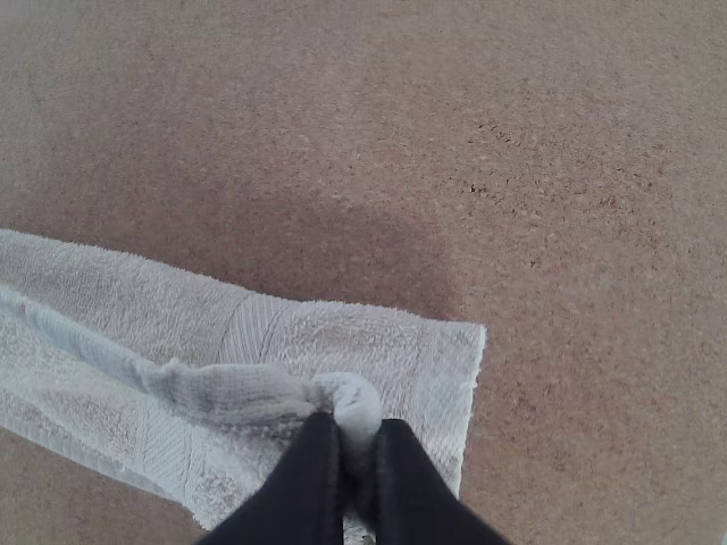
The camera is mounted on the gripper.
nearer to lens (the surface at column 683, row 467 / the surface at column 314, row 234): surface at column 683, row 467
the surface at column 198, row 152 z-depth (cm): 25.5
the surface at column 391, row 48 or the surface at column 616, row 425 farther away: surface at column 391, row 48
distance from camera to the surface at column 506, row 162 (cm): 22.8
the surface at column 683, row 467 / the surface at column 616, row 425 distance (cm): 3.4
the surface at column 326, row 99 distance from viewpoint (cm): 24.6
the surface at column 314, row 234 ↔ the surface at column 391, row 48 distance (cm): 8.5
